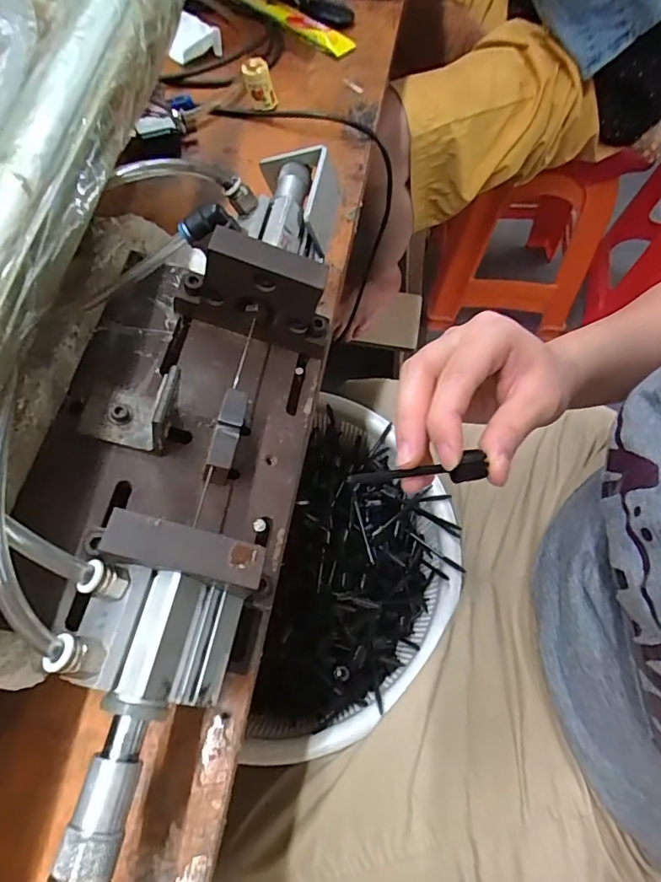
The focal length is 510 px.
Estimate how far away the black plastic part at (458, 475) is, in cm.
23.3
